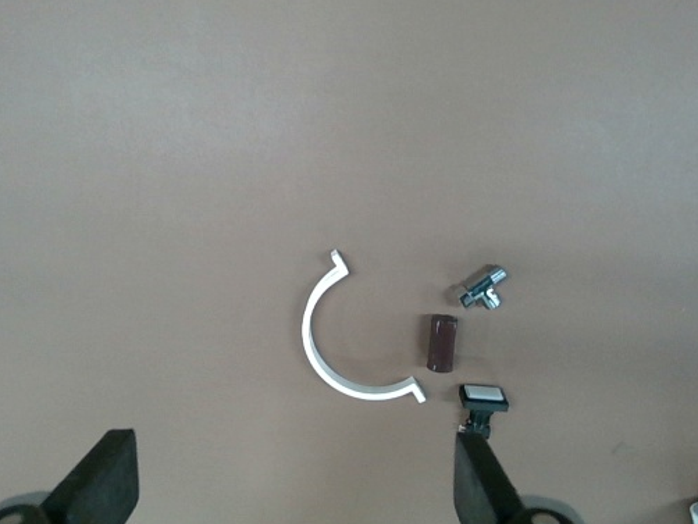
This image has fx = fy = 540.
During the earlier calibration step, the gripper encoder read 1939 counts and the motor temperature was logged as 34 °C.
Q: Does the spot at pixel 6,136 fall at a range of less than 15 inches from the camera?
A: No
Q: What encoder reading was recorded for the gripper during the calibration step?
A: The gripper encoder reading was 1939 counts.
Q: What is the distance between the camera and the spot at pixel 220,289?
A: Around 24.5 inches
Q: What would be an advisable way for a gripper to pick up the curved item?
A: Gently, across its narrow band.
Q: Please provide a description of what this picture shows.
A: The picture shows a white C-shaped piece, a dark brown cylinder, a shiny metallic fitting and a black part with a grey pad on a plain greyish-brown surface, with dark gripper fingers at the lower edge.
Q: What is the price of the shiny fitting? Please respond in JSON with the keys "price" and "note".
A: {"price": null, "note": "The price cannot be determined from the photo."}
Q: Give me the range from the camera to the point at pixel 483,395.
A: Around 24.4 inches
